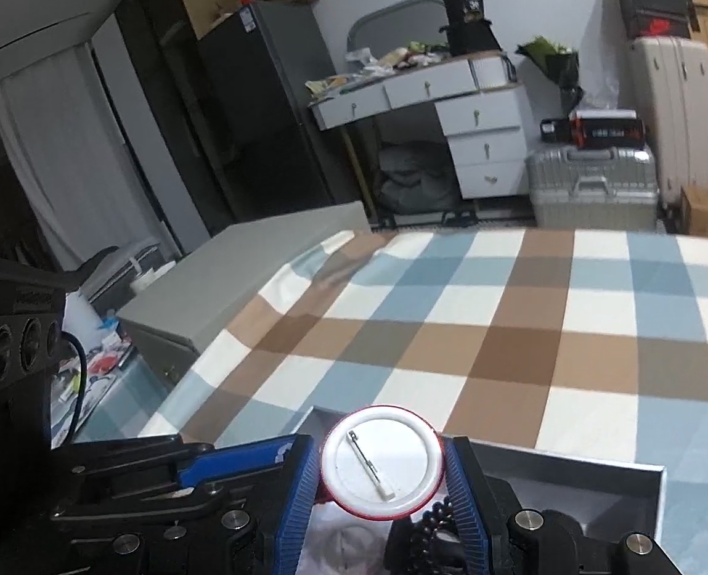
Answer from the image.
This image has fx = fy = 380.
The estimated depth of point (549, 491) from the camera is 0.14 metres.
Measured in 3D, the distance from point (677, 194) to point (416, 160) is 1.24 metres.
Going straight from point (418, 161) to point (227, 188) covers 1.30 metres.
The range from the camera to point (166, 187) is 2.70 metres.
